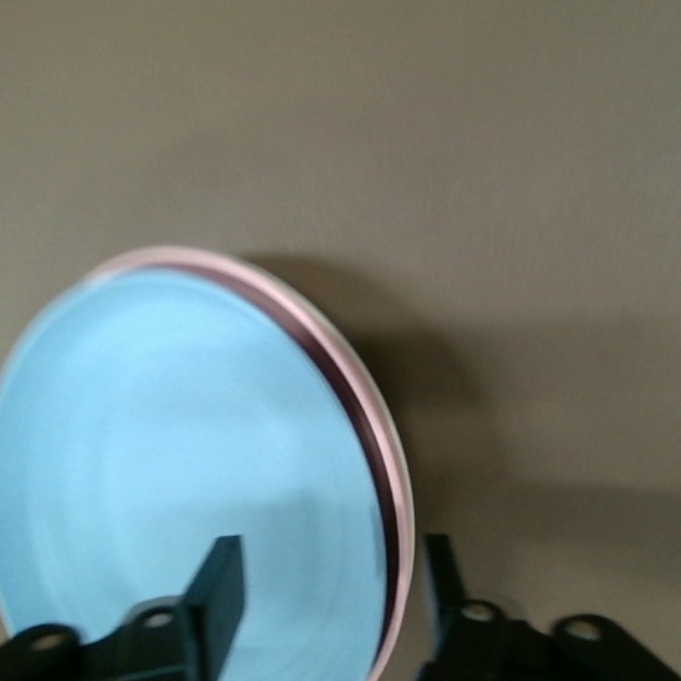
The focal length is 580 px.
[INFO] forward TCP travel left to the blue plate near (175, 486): 6 cm
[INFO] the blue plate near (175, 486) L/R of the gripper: left
